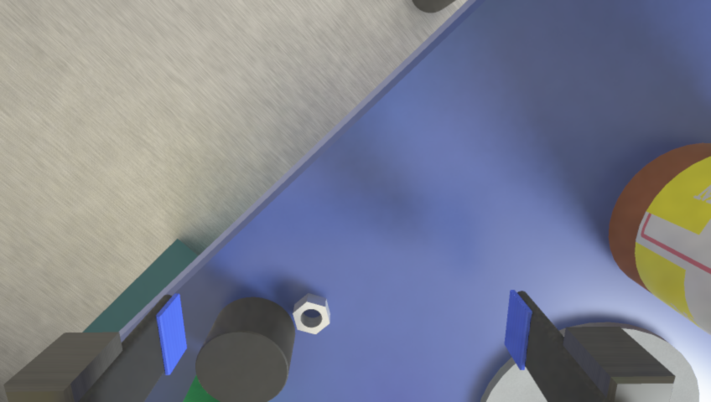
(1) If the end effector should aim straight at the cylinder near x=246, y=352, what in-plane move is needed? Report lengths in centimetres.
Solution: left by 3.4, then down by 1.3
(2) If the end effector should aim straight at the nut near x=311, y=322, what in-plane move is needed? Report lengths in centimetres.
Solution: left by 1.4, then down by 1.4
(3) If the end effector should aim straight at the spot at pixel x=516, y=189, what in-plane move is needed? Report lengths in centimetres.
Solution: right by 6.3, then up by 3.9
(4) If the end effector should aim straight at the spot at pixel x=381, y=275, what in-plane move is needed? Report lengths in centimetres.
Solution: right by 1.4, then up by 0.5
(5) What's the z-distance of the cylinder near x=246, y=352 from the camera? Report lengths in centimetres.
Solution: 14.1
